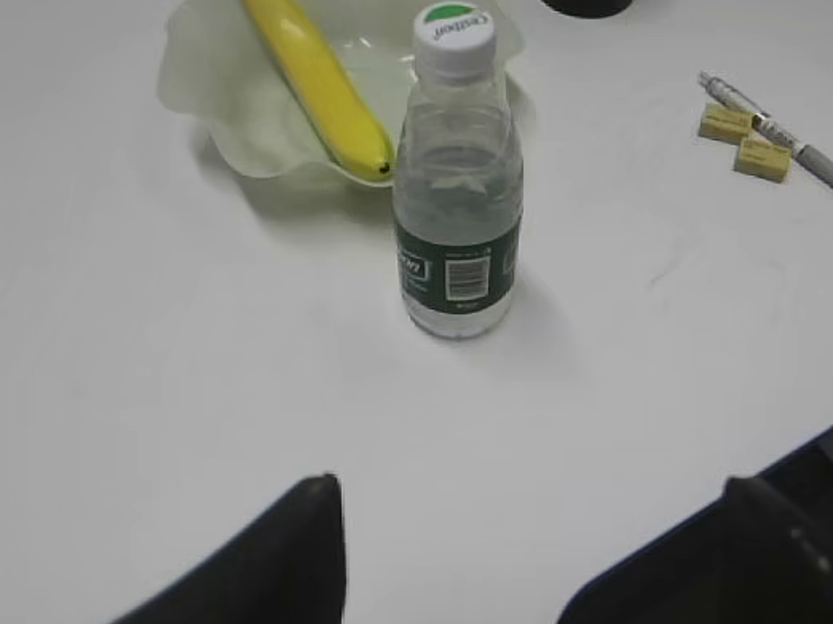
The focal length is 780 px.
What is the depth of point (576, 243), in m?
0.453
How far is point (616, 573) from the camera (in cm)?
34.9
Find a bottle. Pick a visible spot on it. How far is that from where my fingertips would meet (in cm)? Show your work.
Where the fingertips would meet: pixel (528, 554), depth ~ 12.0 cm
Bottle: pixel (458, 174), depth ~ 32.6 cm
Forward = object depth - fingertip depth = 32.6 - 12.0 = 20.6 cm
Right of the fingertips ~ -2.4 cm
Down from the fingertips ~ -9.7 cm
Straight-line distance = sqrt(forward**2 + right**2 + down**2) = sqrt(20.6**2 + (-2.4)**2 + (-9.7)**2) = 22.9 cm
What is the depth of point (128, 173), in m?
0.468
